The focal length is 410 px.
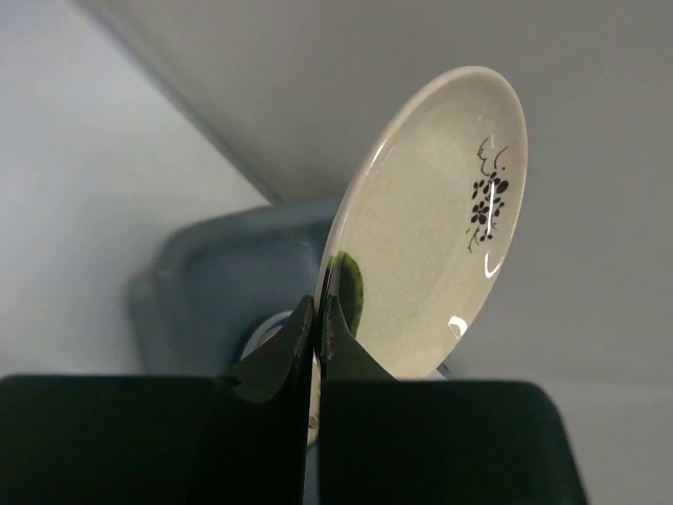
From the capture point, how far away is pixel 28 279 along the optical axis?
1.219ft

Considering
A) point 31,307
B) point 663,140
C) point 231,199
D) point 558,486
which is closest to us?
point 558,486

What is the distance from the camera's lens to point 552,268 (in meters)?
0.611

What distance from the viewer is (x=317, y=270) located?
680 mm

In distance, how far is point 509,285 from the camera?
2.231 ft

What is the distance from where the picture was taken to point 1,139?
375 millimetres

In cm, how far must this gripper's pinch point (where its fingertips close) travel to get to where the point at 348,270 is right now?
2.0

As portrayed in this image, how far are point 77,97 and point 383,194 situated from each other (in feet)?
1.382

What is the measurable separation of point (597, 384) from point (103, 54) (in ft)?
3.429

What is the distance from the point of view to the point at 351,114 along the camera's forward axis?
19.88 inches

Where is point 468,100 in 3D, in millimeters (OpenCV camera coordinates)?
(53, -62, 164)

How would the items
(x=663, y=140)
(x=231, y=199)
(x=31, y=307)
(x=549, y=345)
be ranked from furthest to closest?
1. (x=549, y=345)
2. (x=231, y=199)
3. (x=663, y=140)
4. (x=31, y=307)

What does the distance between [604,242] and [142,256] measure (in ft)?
1.882

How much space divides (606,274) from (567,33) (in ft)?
1.191

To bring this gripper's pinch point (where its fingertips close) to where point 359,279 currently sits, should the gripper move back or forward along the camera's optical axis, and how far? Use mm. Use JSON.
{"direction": "forward", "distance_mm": 21}

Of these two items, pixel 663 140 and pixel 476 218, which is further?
pixel 663 140

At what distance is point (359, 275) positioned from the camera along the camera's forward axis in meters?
0.170

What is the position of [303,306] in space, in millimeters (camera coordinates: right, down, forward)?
(-10, 16, 129)

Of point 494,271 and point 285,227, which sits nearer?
point 494,271

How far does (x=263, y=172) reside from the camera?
61.6 cm

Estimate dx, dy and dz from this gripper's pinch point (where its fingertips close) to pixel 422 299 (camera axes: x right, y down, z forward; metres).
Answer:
(0.050, 0.005, 0.062)

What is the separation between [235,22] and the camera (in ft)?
1.490

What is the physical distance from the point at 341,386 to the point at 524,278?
685 millimetres

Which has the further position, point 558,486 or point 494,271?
point 494,271

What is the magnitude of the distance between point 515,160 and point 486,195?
21 mm

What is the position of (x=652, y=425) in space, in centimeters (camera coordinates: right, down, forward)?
(60.9, 32.6, 78.7)

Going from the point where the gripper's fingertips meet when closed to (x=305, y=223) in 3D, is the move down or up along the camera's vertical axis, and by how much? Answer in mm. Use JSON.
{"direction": "up", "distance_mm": 55}
